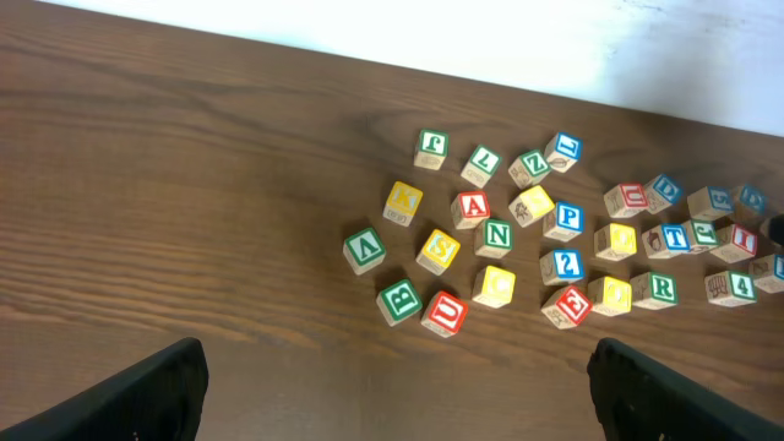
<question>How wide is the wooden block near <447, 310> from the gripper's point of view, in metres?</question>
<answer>approx. 0.033 m</answer>
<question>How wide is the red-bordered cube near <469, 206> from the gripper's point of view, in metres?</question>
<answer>approx. 0.038 m</answer>
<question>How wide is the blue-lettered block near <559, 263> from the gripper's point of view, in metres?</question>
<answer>approx. 0.039 m</answer>
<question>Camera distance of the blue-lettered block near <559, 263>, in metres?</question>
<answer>approx. 0.401 m</answer>
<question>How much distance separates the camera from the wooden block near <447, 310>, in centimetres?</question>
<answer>approx. 36.4 cm</answer>
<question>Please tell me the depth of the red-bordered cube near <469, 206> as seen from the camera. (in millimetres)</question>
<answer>approx. 410 mm</answer>
